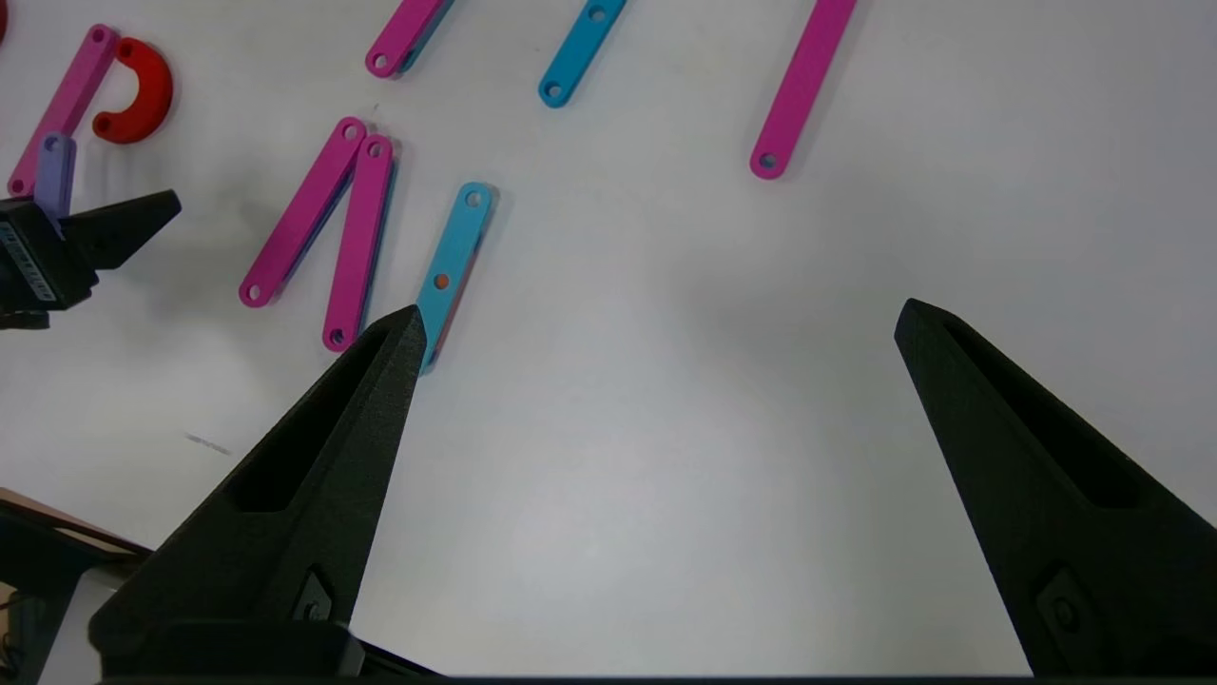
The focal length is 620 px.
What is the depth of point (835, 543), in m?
0.32
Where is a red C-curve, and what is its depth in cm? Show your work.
Location: (144, 90)
Endpoints: (121, 143), (154, 48)
Size in the image = sqrt((154 - 121)^2 + (143 - 48)^2) = 101 px
True size ≈ 6.4 cm
Depth = focal length * true size / size in the image = 620 * 6.4 / 101 = 39.3 cm
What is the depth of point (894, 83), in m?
0.33
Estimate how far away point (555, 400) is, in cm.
34.7
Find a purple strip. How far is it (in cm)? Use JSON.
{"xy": [53, 171], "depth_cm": 33.0}
